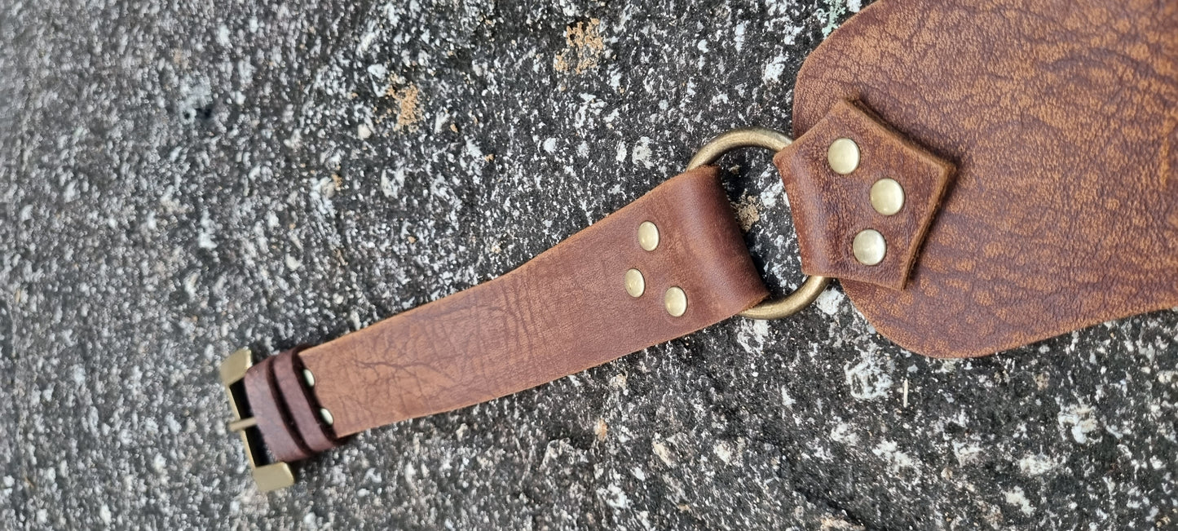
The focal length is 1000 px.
Q1. Need depth of the leather flap at (853, 201) from the camera. I need it in inches. A rough figure will do. Number only.
A1. 9

Q2. I'd like the distance from the camera to the metal ring at (774, 146). I need it in inches. A rough figure will do. Number only.
A2. 10

Q3. How far does the camera sit from the spot at pixel (1078, 148), in inches? A rough figure will do. Number only.
A3. 8

Q4. Is the spot at pixel (1090, 376) less than 6 inches away from where the picture was taken?
A4. No.

Q5. What's the depth of the spot at pixel (934, 122) in this frame, in inches? A rough figure will do. Number only.
A5. 9

